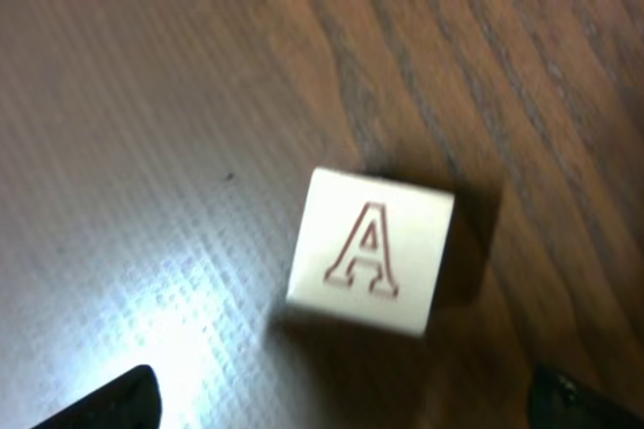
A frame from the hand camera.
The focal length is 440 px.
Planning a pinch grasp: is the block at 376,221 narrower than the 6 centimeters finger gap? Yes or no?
Yes.

